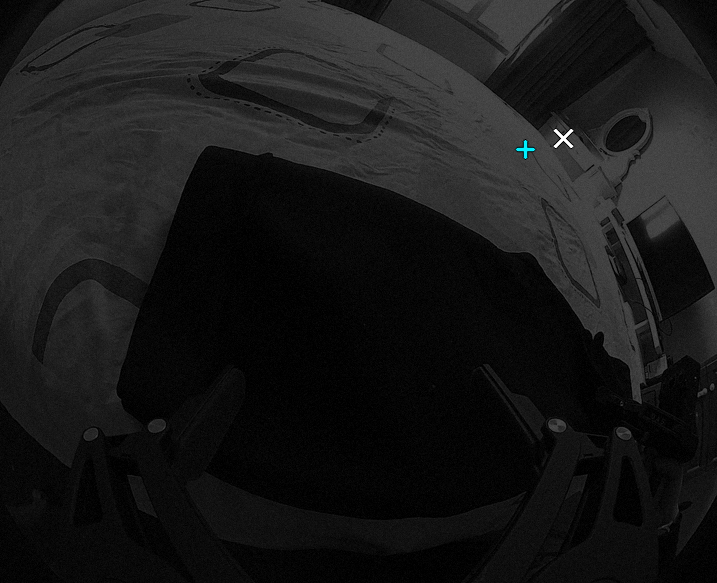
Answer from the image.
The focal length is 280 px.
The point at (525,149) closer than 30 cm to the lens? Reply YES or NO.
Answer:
NO
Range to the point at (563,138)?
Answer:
178.8 cm
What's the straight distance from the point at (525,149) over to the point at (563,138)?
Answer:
214.0 cm
